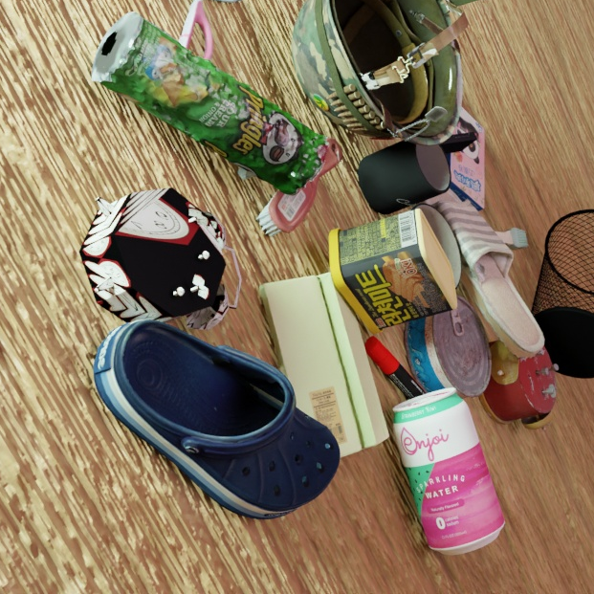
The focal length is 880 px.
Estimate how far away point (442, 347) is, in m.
1.067
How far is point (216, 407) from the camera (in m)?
0.683
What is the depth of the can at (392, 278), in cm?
95.0
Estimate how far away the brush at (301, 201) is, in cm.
94.8
